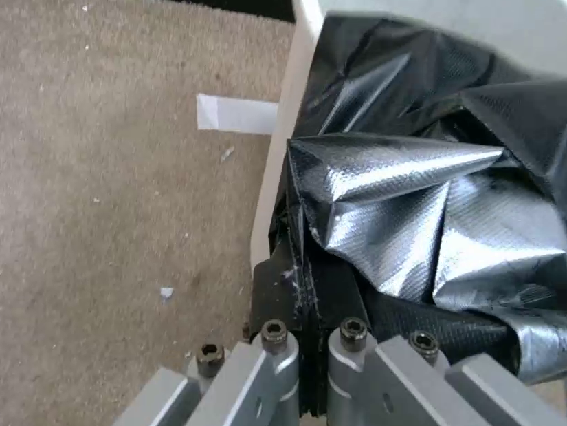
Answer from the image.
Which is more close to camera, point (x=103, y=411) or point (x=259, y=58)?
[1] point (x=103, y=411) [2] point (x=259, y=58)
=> [1] point (x=103, y=411)
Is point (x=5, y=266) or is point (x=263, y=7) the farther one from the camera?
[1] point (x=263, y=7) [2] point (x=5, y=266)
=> [1] point (x=263, y=7)
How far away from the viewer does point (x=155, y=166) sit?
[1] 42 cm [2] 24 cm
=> [1] 42 cm
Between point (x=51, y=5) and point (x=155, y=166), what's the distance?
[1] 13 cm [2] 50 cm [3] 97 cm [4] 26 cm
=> [4] 26 cm
